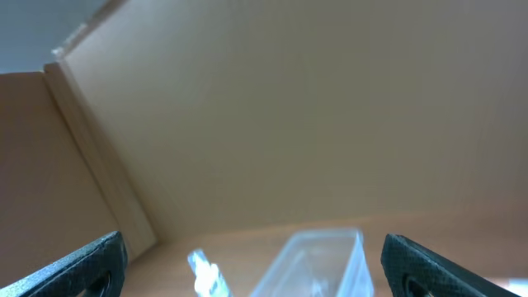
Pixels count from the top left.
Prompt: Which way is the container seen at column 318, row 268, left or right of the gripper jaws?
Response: right

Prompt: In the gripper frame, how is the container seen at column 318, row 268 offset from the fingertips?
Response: 10.0 centimeters to the right, 32.9 centimeters down, 27.8 centimeters forward

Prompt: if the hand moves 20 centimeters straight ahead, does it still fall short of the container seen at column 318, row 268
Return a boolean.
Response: true

